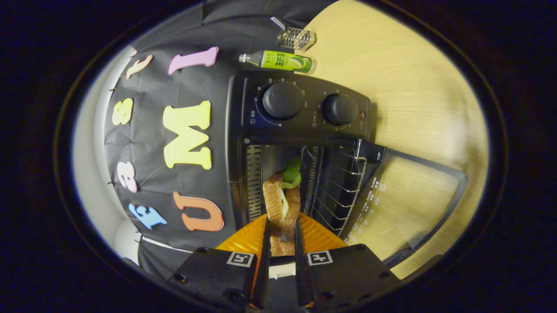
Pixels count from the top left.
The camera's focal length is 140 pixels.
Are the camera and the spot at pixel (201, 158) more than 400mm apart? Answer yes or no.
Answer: Yes
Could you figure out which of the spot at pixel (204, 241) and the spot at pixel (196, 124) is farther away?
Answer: Ranking the spot at pixel (204, 241) and the spot at pixel (196, 124) by depth, the farther comes out as the spot at pixel (204, 241).
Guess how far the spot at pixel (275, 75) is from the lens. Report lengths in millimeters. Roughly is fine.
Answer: Measured from the camera, the spot at pixel (275, 75) is 95mm away.
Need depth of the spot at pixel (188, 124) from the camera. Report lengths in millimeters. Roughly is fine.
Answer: The distance between the camera and the spot at pixel (188, 124) comes out to 546mm.
